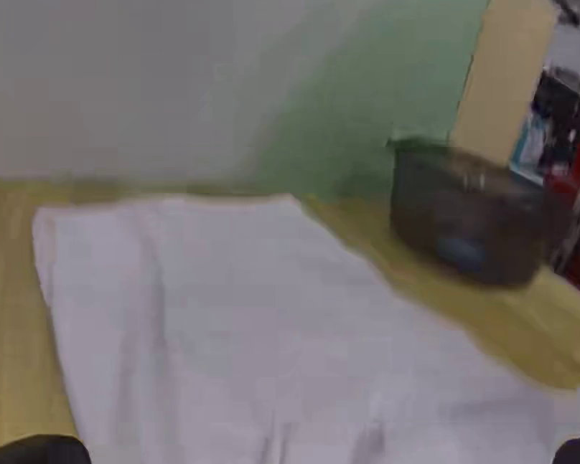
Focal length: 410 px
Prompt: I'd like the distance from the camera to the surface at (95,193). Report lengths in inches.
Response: 24.5 in

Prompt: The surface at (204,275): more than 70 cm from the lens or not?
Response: nope

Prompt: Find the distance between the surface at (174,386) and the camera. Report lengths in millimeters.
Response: 314 mm

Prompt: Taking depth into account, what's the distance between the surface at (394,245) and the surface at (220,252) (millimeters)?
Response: 326 mm

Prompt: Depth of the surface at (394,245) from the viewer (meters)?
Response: 0.687 m

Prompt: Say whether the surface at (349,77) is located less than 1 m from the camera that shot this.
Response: yep

